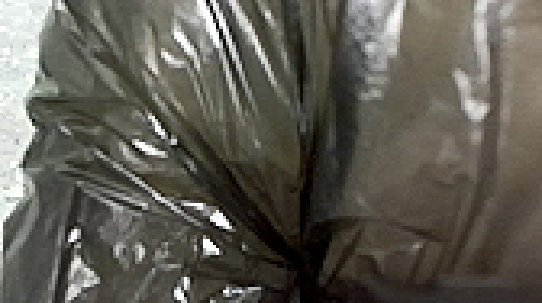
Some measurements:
### how far apart the surface at (69, 269) and the surface at (124, 233)
(A) 2.0 centimetres
(B) 3.2 centimetres
(C) 1.2 centimetres
B

### how far apart the surface at (224, 101) and the surface at (224, 282)
(A) 9.1 centimetres
(B) 19.8 centimetres
A

### how far apart the surface at (95, 275) and the surface at (156, 278)
(A) 2.0 centimetres
(B) 3.0 centimetres
B

### How far is the surface at (124, 233) from where the picture was taken?
(A) 6.9 centimetres
(B) 14.3 centimetres
(C) 3.3 centimetres
B

### Estimate the distance between the camera and the surface at (95, 275).
(A) 21.3 centimetres
(B) 14.4 centimetres
B

### What distance is the surface at (224, 282) from the camera at?
(A) 6.8 centimetres
(B) 69.4 centimetres
(C) 32.1 centimetres
(D) 14.8 centimetres
D

### depth of the surface at (156, 278)
(A) 22.6 centimetres
(B) 14.4 centimetres
B

